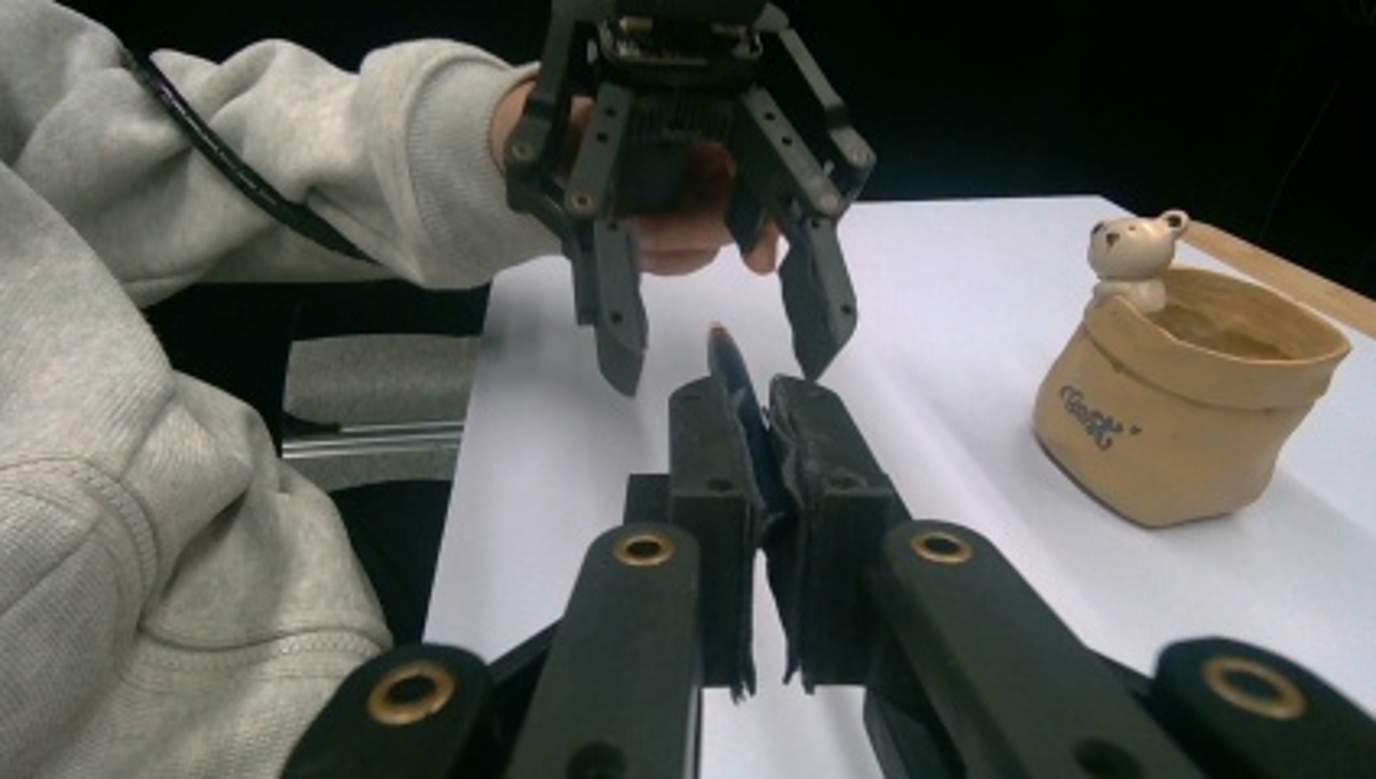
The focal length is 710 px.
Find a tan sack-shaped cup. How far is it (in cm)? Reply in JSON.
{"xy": [1195, 365], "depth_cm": 23.2}
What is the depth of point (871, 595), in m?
0.077
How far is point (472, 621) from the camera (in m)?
0.225
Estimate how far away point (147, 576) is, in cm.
20.6
